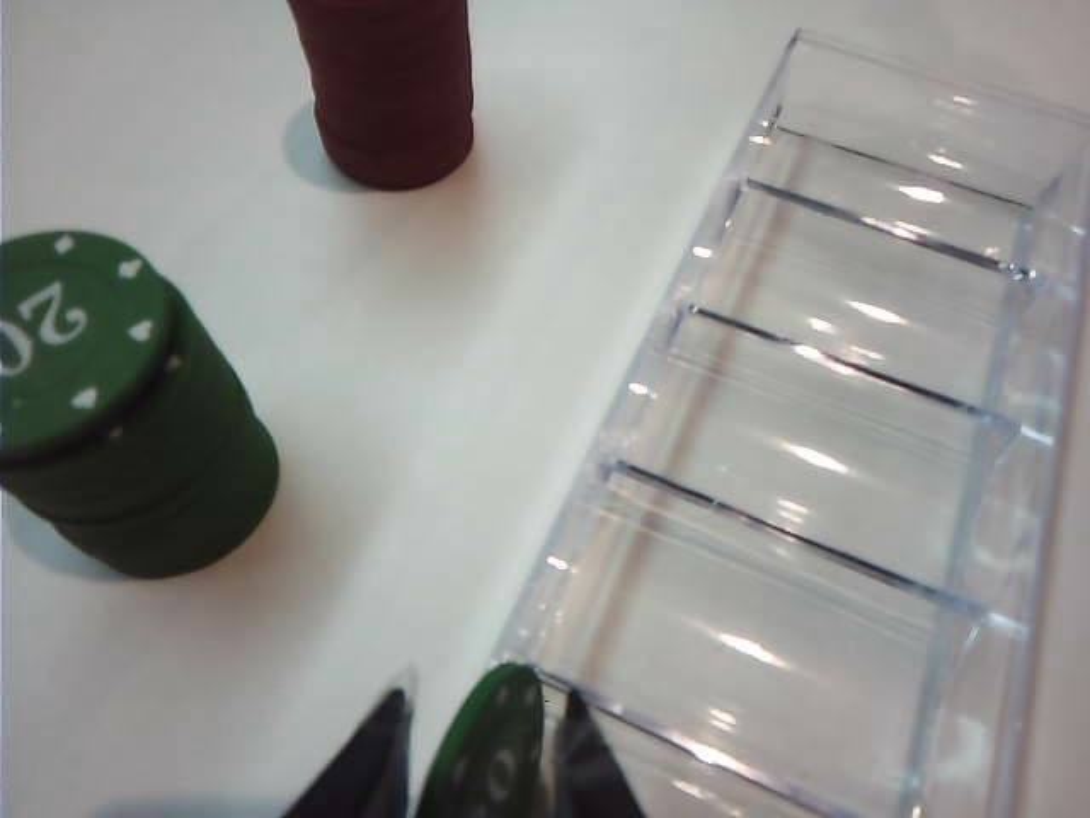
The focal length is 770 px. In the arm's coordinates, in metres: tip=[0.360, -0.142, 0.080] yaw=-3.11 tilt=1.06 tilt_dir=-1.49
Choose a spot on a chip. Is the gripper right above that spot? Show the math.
Chip: pixel (489, 750)
Going straight down, the gripper lands at: (494, 735)
Gap right in the image ≈ -0.001 m
Gap up in the image ≈ -0.002 m
Image right, in the arm's axes = (cos(yaw), sin(yaw)) = (cos(-3.11), sin(-3.11)) = (-1.000, -0.032)
Image up, in the arm's axes = (-sin(yaw), cos(yaw)) = (0.032, -1.000)
Move = gap right · image right + gap up · image up = -0.001 · (-1.000, -0.032) + (-0.002) · (0.032, -1.000) = (0.001, 0.002) m
Goal = tip + move = (0.360, -0.142) + (0.001, 0.002) = (0.361, -0.140) m
Length of the move = √(0.001² + 0.002²) = 0.002 m
Lined up (within 0.02 m)? 0.002 < 0.02, so yes
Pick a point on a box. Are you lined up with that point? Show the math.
Box: pixel (852, 513)
Going straight down, the gripper lands at: (494, 735)
Gap right in the image ≈ 0.065 m
Gap up in the image ≈ 0.049 m
Image right, in the arm's axes = (cos(yaw), sin(yaw)) = (cos(-3.11), sin(-3.11)) = (-1.000, -0.032)
Image up, in the arm's axes = (-sin(yaw), cos(yaw)) = (0.032, -1.000)
Move = gap right · image right + gap up · image up = 0.065 · (-1.000, -0.032) + 0.049 · (0.032, -1.000) = (-0.063, -0.051) m
Goal = tip + move = (0.360, -0.142) + (-0.063, -0.051) = (0.297, -0.193) m
Length of the move = √((-0.063)² + (-0.051)²) = 0.081 m
Lined up (within 0.02 m)? 0.081 ≥ 0.02, so no
